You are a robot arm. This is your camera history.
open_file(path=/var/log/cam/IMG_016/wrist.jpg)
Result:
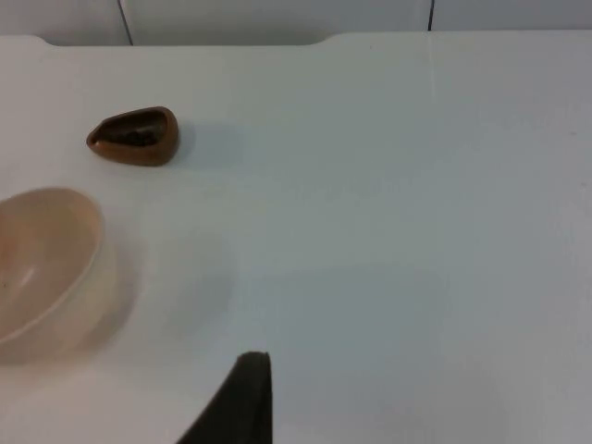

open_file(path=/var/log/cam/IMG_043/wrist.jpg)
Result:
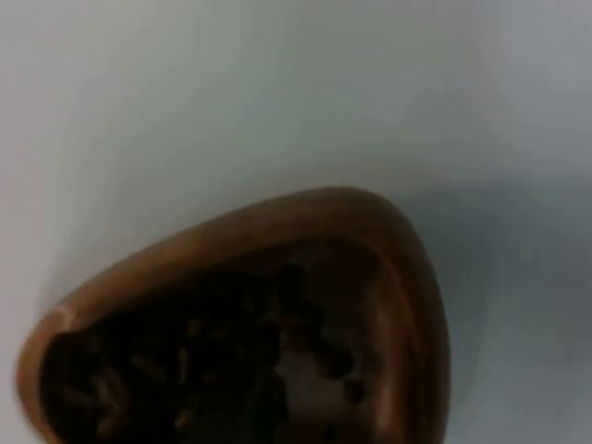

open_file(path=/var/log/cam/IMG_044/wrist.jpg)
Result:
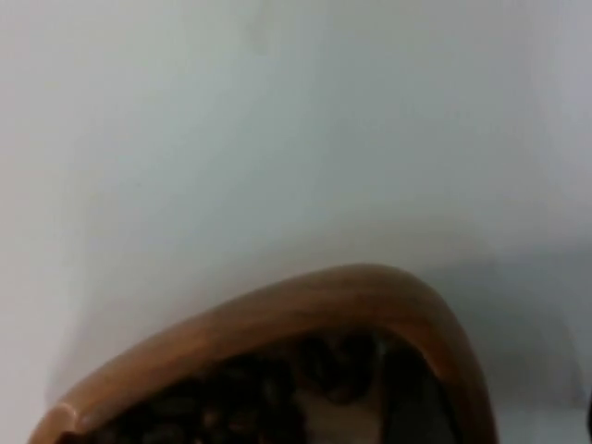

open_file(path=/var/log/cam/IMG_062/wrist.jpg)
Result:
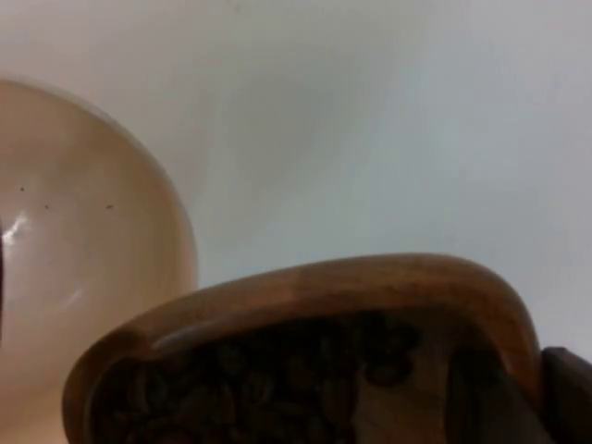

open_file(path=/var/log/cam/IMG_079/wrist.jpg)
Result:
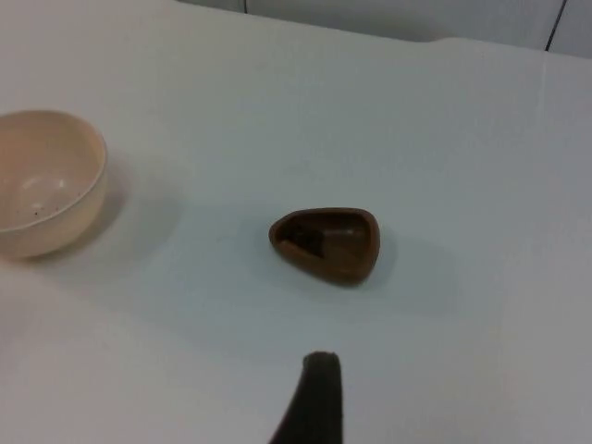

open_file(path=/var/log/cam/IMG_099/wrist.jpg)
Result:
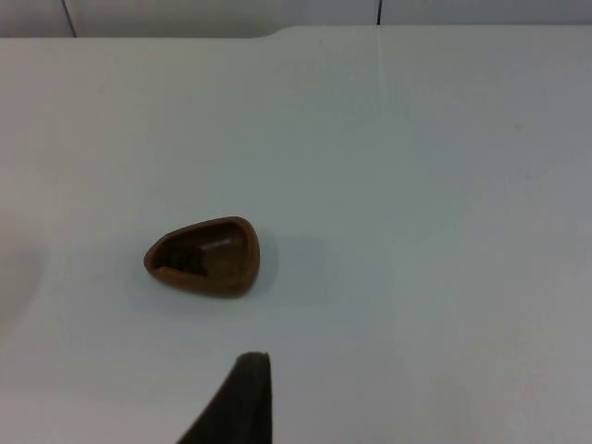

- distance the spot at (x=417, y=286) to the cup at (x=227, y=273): 15.8 cm
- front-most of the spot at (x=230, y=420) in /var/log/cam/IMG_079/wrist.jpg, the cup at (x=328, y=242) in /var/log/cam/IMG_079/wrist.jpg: The spot at (x=230, y=420) in /var/log/cam/IMG_079/wrist.jpg
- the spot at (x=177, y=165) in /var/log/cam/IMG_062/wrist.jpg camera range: 30.8 cm
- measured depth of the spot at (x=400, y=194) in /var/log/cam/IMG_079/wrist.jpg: 53.8 cm
